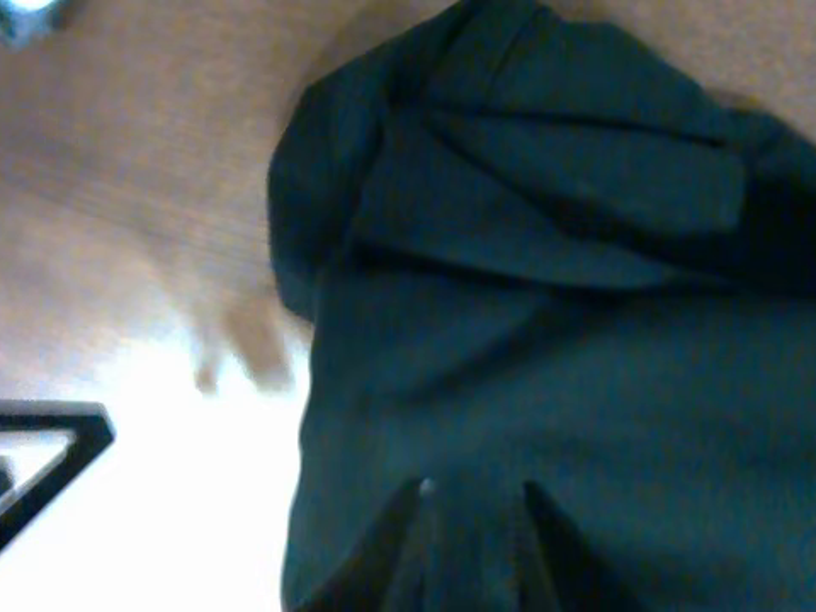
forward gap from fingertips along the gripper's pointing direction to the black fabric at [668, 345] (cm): 9.7
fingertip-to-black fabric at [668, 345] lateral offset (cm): right by 6.9
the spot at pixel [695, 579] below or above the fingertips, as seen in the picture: below
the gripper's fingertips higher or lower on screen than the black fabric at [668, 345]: lower
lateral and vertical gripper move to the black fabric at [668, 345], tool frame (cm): right by 6.9; down by 2.2
